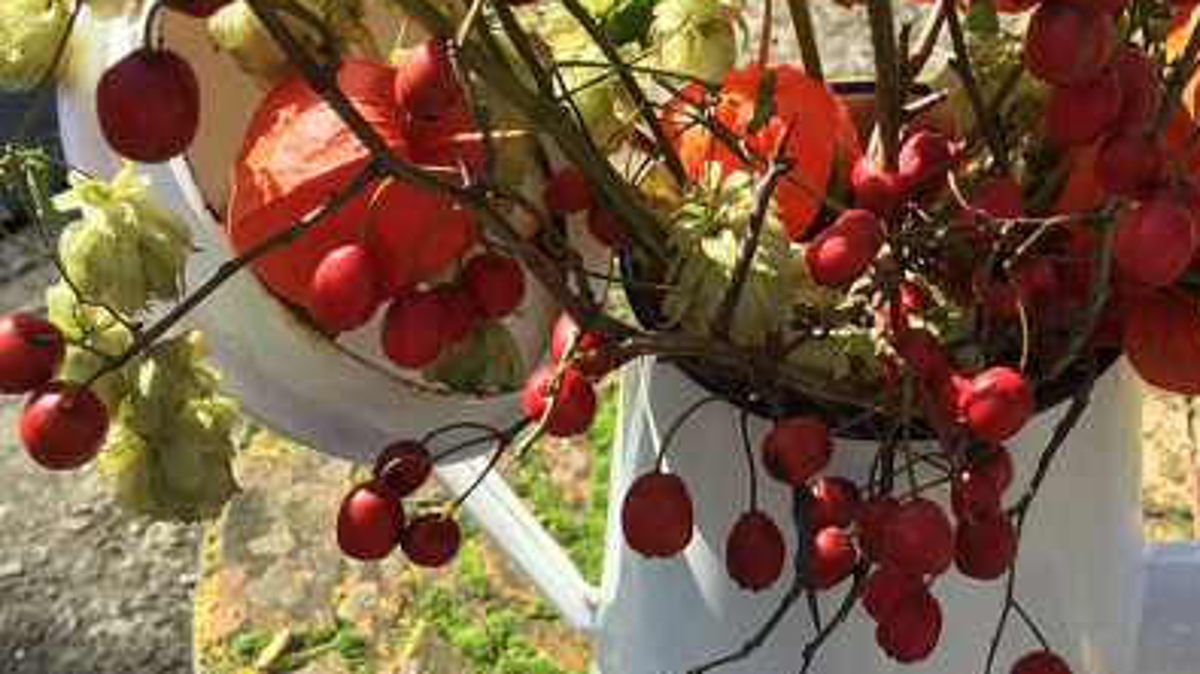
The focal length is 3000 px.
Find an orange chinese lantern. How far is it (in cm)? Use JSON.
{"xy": [326, 165], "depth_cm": 55.5}
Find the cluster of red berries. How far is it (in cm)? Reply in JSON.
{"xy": [861, 563], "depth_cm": 58.1}
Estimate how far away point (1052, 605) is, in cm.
67.3
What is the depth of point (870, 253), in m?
0.566
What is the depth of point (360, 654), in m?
0.825
